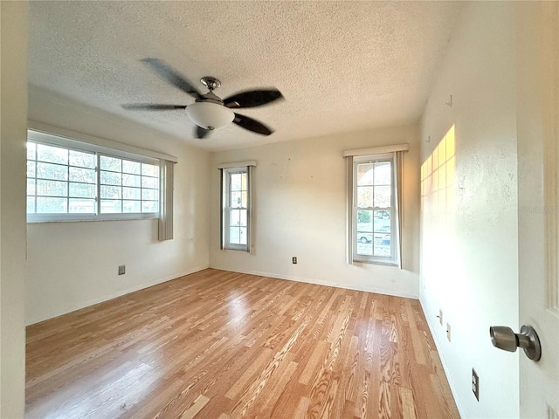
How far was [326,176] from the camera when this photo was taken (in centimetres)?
344

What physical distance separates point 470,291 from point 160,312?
9.38 ft

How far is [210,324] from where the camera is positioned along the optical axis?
2.23 meters

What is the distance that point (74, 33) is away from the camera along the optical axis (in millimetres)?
1451

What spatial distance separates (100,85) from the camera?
2080 millimetres

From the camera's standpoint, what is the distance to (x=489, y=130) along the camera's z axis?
3.07 ft

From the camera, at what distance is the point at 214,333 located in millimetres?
2057

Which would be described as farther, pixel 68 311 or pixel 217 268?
pixel 217 268

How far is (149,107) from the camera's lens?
2.15m

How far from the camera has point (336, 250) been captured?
11.0 feet

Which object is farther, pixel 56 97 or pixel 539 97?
pixel 56 97

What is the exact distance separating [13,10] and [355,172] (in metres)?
3.29

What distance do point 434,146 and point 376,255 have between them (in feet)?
5.67

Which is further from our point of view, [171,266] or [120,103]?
[171,266]

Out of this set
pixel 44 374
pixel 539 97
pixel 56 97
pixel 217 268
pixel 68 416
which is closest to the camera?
pixel 539 97

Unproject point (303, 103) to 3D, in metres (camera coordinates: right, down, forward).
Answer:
(0.27, -1.18, 2.39)

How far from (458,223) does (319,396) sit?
1407 mm

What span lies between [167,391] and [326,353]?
1.18 meters

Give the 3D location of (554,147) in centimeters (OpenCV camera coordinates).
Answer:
(54, -12, 42)

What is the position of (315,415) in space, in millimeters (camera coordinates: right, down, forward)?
(211, 1200, 1245)

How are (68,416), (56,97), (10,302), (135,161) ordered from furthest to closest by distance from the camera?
(135,161) → (56,97) → (68,416) → (10,302)

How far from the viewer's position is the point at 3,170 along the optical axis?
1.95ft

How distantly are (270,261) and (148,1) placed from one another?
3443 mm
